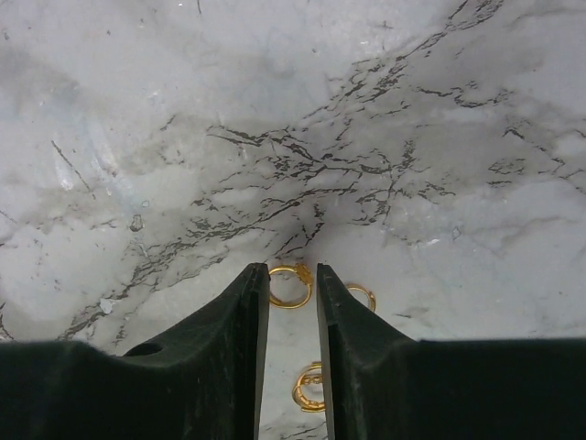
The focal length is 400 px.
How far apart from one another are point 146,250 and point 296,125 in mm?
83

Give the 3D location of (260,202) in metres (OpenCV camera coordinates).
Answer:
(-0.013, -0.007, 0.162)

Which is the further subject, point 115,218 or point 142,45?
point 115,218

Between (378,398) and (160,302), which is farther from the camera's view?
(160,302)

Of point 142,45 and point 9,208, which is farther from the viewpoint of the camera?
point 9,208

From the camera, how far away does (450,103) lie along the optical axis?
14.6 cm

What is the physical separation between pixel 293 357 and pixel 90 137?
12.8 cm

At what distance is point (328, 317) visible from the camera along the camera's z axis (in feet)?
0.307

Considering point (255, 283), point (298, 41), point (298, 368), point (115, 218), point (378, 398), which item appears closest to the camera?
point (378, 398)

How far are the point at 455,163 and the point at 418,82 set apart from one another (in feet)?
0.113

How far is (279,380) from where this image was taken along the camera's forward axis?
0.190m

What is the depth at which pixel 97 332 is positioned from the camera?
0.186 metres

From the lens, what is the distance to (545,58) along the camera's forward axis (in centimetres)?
14.0

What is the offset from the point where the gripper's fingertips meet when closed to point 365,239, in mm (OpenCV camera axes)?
(31, -12, 16)

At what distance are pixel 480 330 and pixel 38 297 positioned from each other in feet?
0.656

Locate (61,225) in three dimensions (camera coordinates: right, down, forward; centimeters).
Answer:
(-9.7, 0.3, 16.9)

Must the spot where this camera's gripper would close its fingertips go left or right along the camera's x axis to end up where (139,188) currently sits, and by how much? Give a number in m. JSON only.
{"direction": "left", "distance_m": 0.061}

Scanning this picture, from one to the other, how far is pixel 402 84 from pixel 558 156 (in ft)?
0.224

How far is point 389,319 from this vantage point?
0.177 m

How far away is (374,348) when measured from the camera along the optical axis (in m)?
0.071

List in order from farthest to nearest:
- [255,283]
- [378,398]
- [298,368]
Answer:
[298,368] > [255,283] > [378,398]

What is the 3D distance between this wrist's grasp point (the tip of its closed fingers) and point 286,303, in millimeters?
32

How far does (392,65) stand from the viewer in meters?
0.143

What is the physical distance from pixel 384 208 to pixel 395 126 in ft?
0.106

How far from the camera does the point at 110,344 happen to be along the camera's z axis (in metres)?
0.187

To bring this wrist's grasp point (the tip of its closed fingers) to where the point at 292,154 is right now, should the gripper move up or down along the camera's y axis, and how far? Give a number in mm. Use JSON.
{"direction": "up", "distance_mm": 45}

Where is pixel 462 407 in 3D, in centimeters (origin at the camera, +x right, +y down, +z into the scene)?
(1.3, 1.4, 3.0)
